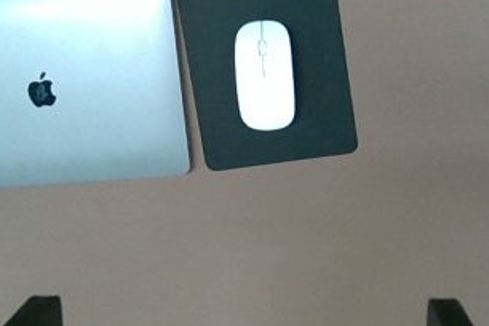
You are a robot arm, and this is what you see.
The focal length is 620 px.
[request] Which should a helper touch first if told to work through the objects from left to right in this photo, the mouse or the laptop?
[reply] The laptop.
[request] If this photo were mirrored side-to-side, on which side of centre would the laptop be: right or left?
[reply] Right.
